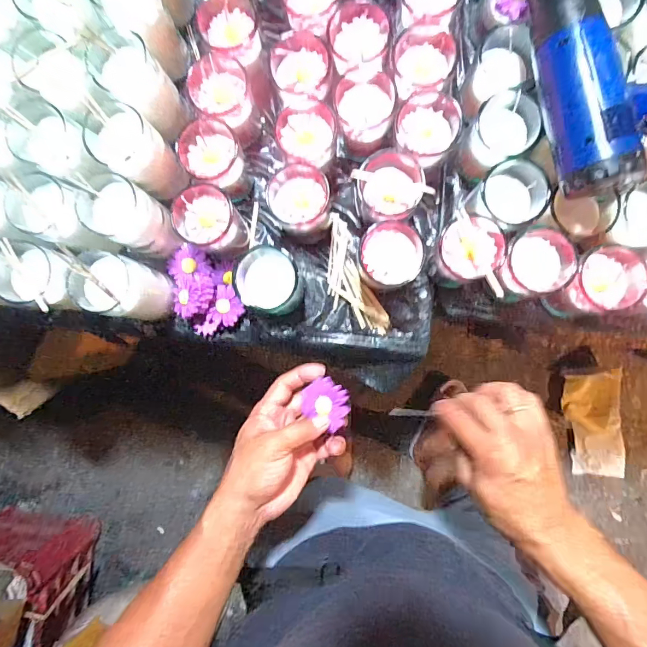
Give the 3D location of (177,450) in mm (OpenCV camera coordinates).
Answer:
(-465, 404, 1303)

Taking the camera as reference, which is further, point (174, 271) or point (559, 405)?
point (559, 405)

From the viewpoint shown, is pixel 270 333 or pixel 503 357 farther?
pixel 503 357

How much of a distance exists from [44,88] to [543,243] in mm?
579

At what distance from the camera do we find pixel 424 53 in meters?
0.458

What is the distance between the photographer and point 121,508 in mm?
1255

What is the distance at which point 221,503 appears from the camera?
0.358m

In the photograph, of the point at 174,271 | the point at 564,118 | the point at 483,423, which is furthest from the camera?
the point at 174,271

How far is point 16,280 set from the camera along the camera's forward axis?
0.449 metres

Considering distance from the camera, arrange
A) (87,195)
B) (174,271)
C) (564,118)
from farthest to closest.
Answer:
(174,271) → (87,195) → (564,118)

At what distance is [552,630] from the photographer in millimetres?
438

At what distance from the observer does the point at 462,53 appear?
53.0 centimetres

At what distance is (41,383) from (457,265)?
30.41 inches

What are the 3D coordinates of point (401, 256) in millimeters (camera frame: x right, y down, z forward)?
(87, -76, 458)

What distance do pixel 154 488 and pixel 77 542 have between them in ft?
0.756

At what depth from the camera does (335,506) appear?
0.536m

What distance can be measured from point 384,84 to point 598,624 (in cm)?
54.1

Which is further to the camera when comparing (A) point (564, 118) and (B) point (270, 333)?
(B) point (270, 333)

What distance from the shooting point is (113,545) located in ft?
4.089

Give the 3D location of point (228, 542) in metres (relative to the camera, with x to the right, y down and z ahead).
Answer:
(-0.083, 0.191, 0.356)

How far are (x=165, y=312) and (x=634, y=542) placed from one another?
4.672 ft

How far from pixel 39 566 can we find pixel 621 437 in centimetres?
159.7

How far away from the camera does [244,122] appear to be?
1.641 ft
